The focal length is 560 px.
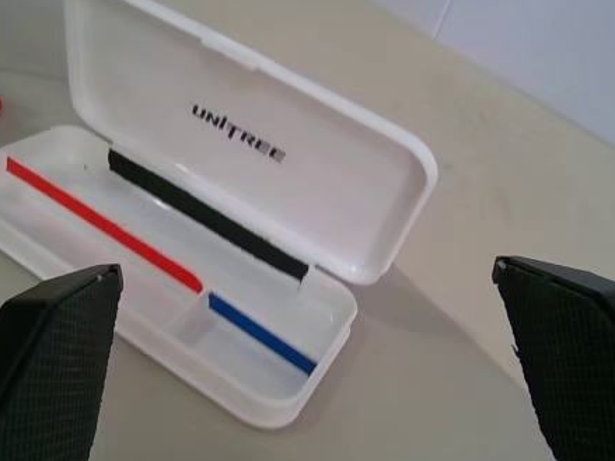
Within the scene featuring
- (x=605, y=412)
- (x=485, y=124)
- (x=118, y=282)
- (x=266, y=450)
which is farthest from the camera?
(x=485, y=124)

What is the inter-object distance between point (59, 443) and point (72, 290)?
2.2 cm

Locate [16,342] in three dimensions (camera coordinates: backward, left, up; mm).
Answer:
(-64, 35, -14)

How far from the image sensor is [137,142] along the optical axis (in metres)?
0.28

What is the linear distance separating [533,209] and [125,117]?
0.34m

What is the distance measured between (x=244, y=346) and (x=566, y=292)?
0.619 feet

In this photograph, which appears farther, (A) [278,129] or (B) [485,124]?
(B) [485,124]

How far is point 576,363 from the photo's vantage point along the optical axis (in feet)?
0.26

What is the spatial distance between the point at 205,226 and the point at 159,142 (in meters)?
0.05

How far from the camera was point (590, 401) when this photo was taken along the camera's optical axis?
0.08 metres

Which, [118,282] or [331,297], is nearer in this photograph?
[118,282]

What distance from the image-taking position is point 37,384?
0.208 ft

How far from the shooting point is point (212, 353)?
243 millimetres

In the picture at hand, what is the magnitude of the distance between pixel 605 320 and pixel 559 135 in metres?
0.61

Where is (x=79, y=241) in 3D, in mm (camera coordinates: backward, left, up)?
(-260, 111, -5)

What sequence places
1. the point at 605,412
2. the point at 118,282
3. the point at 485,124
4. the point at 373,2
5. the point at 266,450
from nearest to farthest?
1. the point at 605,412
2. the point at 118,282
3. the point at 266,450
4. the point at 485,124
5. the point at 373,2

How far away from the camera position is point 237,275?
0.923 feet

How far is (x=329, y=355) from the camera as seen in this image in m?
0.26

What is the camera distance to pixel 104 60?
0.27 m

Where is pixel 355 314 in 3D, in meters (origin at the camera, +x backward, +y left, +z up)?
(-0.284, -0.024, -0.043)

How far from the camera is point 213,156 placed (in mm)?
270

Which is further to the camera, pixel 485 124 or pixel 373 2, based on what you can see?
pixel 373 2

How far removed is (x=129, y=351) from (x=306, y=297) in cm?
9.5
